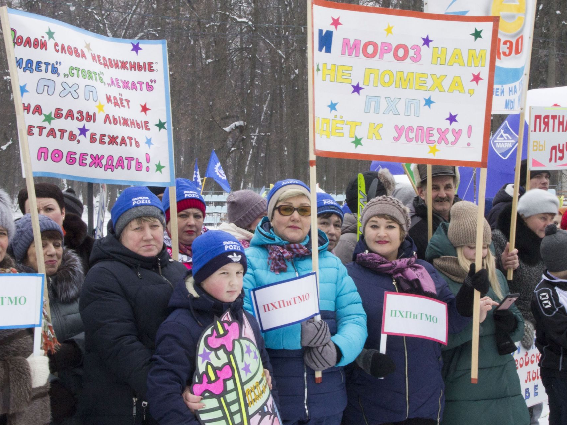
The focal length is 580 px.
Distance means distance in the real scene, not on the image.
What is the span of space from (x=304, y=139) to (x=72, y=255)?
18.2 m

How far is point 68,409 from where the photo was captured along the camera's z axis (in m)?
2.73

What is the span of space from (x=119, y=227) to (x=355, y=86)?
1.39m

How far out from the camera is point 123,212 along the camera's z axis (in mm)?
2750

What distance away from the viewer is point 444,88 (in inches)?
122

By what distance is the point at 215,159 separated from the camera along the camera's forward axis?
9.66 m

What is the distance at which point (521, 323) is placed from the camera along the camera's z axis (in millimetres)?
3331

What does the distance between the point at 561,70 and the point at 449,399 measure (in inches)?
779

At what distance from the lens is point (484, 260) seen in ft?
11.2

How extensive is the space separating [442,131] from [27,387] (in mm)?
2328

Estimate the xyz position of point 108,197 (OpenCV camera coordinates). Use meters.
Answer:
(-7.20, -0.61, 23.87)

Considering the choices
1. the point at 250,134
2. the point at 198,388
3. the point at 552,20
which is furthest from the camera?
the point at 250,134

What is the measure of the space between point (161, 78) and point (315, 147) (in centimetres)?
109

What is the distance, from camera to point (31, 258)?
3014 millimetres

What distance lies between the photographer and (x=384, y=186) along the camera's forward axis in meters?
4.97

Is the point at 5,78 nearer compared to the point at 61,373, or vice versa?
the point at 61,373

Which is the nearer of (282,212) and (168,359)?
(168,359)

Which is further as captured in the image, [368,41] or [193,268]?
[368,41]

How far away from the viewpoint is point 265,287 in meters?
2.63

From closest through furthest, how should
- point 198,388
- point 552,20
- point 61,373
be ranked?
point 198,388
point 61,373
point 552,20

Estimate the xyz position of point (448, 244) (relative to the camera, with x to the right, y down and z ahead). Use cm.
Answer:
(98, 19, 344)

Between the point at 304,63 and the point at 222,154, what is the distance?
175 inches

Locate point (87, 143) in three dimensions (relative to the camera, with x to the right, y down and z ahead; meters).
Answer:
(-1.06, -0.38, 3.17)
